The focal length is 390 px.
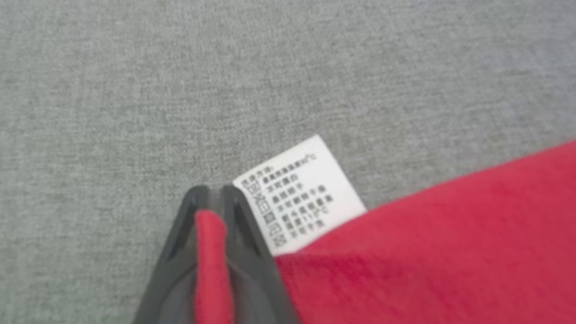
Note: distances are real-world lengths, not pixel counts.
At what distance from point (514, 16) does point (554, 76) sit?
2.2 centimetres

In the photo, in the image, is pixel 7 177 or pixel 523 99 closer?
pixel 7 177

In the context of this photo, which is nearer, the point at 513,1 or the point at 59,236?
the point at 59,236

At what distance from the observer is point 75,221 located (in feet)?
0.266

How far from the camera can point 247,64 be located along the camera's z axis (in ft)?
0.345

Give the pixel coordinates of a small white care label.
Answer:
(301, 192)

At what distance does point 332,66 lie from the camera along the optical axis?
10.7 centimetres

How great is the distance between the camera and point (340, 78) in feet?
0.345

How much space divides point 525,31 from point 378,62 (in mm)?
42

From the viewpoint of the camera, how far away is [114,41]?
4.19 inches

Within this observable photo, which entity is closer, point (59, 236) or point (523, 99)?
point (59, 236)

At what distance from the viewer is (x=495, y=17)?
11.8cm

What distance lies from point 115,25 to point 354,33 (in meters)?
0.069

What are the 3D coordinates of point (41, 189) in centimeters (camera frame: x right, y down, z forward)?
(-5.7, 0.6, 8.2)

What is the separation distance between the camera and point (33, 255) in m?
0.074

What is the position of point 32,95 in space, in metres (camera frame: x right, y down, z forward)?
(-0.068, -0.018, 0.095)

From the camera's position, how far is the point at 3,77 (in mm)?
97

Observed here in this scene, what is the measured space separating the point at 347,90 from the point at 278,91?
18mm
